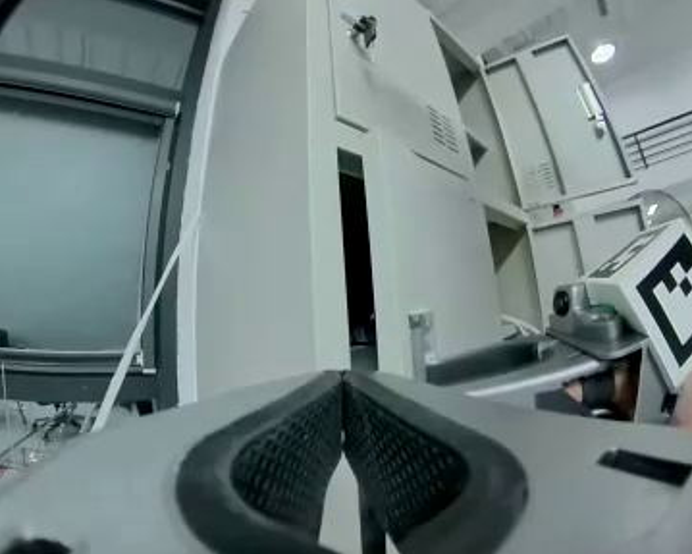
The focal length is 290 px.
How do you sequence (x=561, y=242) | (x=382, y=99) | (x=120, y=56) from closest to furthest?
(x=382, y=99), (x=561, y=242), (x=120, y=56)

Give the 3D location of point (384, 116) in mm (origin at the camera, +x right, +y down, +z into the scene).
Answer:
(45, -178, 293)

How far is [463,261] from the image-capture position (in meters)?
0.352

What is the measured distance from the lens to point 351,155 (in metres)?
0.258

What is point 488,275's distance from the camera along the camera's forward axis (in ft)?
1.317

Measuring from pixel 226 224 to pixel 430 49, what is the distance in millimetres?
477

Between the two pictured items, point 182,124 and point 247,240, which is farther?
point 182,124

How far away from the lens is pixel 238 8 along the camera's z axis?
2.128 ft

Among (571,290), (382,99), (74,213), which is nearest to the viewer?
(571,290)

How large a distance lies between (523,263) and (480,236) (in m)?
0.301

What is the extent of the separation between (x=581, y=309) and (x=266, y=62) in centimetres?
43.3

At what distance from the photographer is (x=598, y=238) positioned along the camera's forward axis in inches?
19.70

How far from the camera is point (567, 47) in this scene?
493mm

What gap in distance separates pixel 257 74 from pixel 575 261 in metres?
0.697

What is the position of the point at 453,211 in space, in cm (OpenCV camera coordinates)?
(14.0, -8.2, 35.7)

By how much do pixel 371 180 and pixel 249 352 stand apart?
0.216 meters

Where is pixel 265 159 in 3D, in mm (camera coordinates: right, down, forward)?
(-88, -127, 292)

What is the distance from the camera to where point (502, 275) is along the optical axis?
656mm

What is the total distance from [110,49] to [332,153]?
4.115 ft

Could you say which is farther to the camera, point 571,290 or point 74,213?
point 74,213

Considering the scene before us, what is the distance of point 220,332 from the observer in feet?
1.271

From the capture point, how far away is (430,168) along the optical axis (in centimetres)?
33.7

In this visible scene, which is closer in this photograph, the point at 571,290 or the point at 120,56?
the point at 571,290
